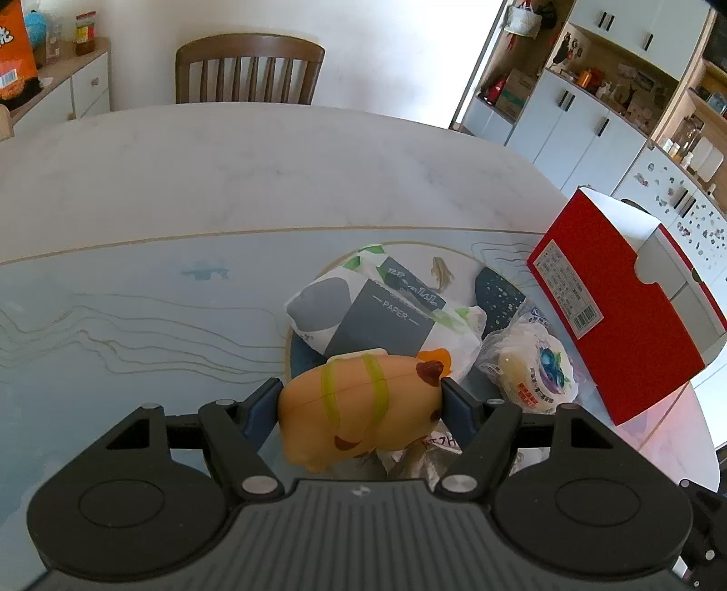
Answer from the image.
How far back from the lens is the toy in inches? 4.6 inches
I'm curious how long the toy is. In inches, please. 2.5 inches
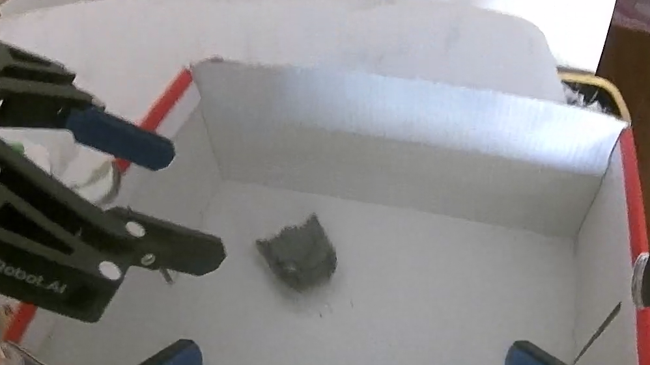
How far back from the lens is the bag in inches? 11.4 inches
